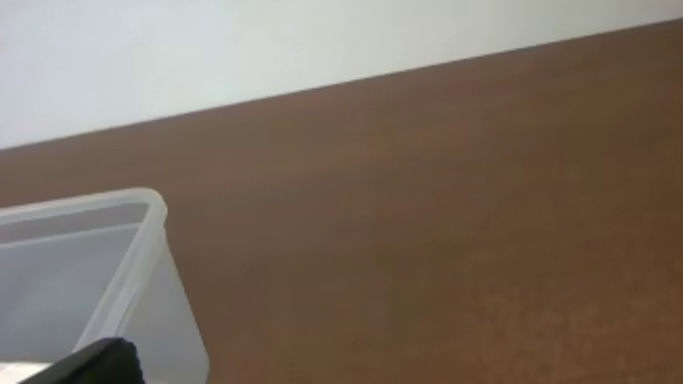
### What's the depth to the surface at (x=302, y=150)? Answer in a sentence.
The estimated depth of the surface at (x=302, y=150) from the camera is 54.1 centimeters.

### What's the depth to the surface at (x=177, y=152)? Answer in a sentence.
The estimated depth of the surface at (x=177, y=152) from the camera is 58.8 centimeters.

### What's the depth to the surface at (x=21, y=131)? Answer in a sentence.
The estimated depth of the surface at (x=21, y=131) from the camera is 67.2 centimeters.

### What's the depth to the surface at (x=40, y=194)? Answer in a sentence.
The estimated depth of the surface at (x=40, y=194) from the camera is 58.0 centimeters.

